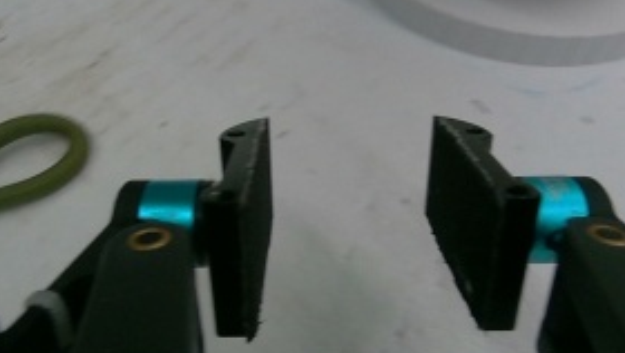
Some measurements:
The distance of the surface at <414, 3> from the surface at <242, 313> is about 16 centimetres.
The distance of the surface at <507, 92> from the surface at <393, 202> is about 7 centimetres.
The distance of the surface at <268, 56> from the surface at <21, 59> is about 10 centimetres.
Between the surface at <507, 92> and the surface at <393, 202>, the greater distance from the camera belongs to the surface at <507, 92>.
The surface at <242, 313> is at a depth of 9 centimetres.
The distance from the camera to the surface at <414, 3> is 20 centimetres.
Seen from the camera, the surface at <21, 59> lies at a depth of 20 centimetres.
The surface at <143, 226> sits 8 centimetres from the camera.
